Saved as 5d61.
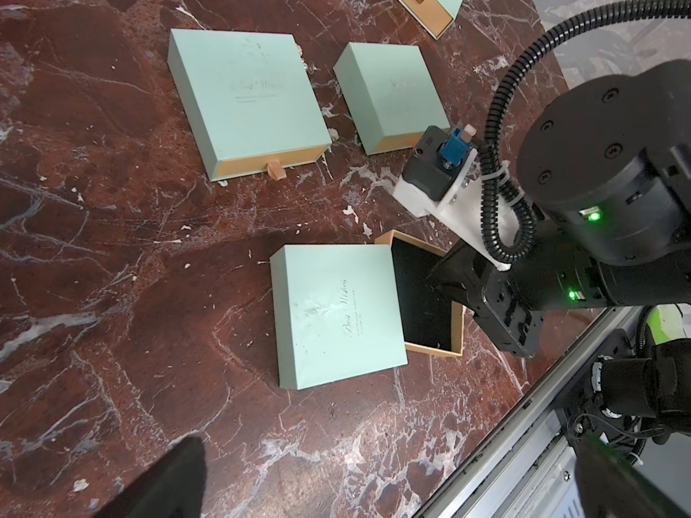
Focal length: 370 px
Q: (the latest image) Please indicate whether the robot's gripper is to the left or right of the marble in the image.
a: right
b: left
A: a
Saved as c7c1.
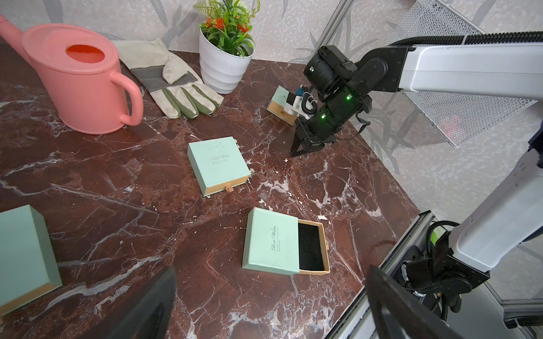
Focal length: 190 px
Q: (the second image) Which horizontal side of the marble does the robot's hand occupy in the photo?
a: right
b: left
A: a
